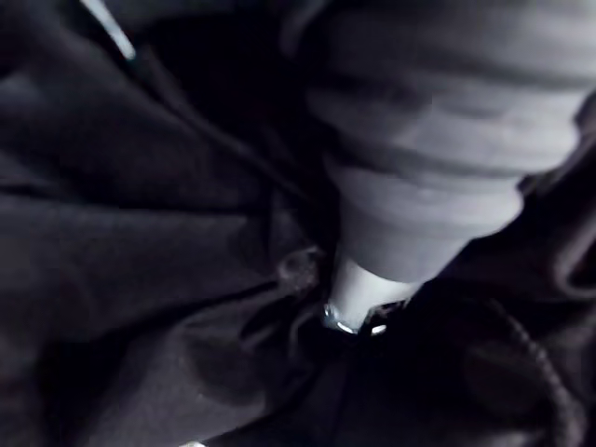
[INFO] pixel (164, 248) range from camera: 9.4 cm
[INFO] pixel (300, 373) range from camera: 10.6 cm
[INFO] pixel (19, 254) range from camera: 9.1 cm
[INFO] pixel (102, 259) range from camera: 9.7 cm
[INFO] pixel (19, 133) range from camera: 9.1 cm
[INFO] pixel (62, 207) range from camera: 9.3 cm
